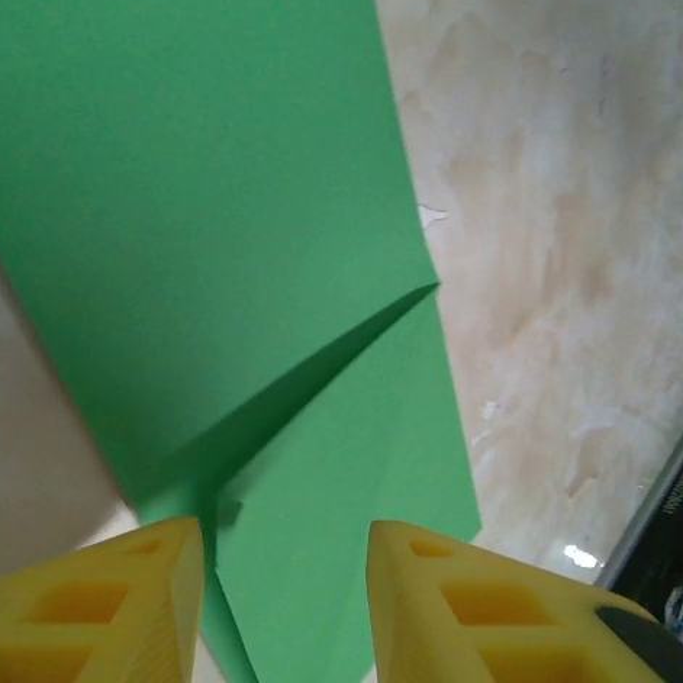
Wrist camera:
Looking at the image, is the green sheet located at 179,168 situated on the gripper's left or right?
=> left
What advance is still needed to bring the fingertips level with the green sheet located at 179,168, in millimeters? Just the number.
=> 35
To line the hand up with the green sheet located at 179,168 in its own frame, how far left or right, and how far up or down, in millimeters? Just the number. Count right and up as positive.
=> -19, 55
